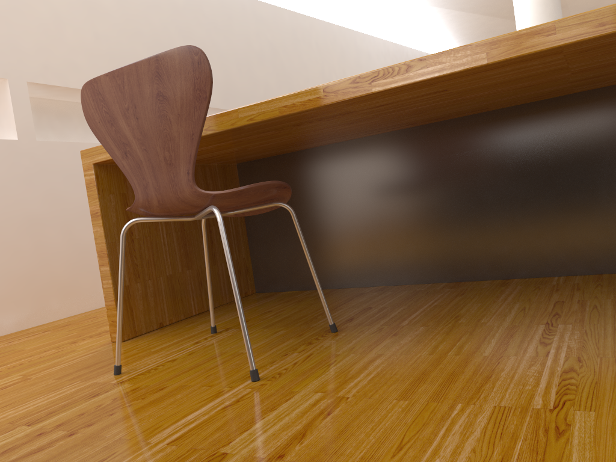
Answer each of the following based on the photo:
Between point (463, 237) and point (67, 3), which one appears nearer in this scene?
point (463, 237)

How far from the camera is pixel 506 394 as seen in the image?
0.83 meters

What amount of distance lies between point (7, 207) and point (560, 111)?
6.92 ft

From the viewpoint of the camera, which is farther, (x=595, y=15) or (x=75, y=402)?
(x=75, y=402)

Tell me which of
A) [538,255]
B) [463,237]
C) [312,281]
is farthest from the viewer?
[312,281]

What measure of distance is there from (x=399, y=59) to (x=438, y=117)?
542 centimetres

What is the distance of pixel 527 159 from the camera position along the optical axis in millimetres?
1698

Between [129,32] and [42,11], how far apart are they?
0.51 metres

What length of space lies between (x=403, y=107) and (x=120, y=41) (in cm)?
199

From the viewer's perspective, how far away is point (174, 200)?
119 centimetres

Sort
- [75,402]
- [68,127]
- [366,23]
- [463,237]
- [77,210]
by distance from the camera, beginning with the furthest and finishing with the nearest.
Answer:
[366,23]
[68,127]
[77,210]
[463,237]
[75,402]

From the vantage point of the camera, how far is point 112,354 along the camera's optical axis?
1.51 metres

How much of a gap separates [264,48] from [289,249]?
2373mm

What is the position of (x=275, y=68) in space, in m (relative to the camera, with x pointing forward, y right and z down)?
(4.14, -0.25, -1.26)

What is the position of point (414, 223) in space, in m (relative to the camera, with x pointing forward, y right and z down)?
(1.90, 0.38, -0.03)

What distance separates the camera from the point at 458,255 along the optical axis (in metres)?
1.84

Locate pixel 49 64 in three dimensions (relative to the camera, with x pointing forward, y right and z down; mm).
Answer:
(2435, -1182, -762)

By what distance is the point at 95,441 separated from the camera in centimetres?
88

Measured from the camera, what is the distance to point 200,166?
2.05 metres

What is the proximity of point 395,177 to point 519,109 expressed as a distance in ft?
1.52

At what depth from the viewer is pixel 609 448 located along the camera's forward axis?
2.06 feet

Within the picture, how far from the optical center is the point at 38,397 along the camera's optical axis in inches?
46.6

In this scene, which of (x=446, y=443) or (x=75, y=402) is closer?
(x=446, y=443)
